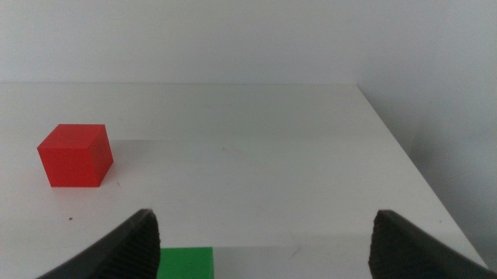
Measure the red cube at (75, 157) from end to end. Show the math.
Real size ≈ 7.0 cm
Edge pixels: (75, 124), (75, 187)
Apparent size = 187 - 124 = 63 px
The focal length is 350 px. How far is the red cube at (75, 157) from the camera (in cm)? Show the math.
Depth = focal length · real size / apparent size = 350 · 7.0 / 63 = 38.9 cm
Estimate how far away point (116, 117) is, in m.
0.523
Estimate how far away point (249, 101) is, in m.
0.575
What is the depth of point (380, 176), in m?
0.399
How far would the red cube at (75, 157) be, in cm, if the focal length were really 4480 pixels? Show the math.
Depth = focal length · real size / apparent size = 4480 · 7.0 / 63 = 497.8 cm
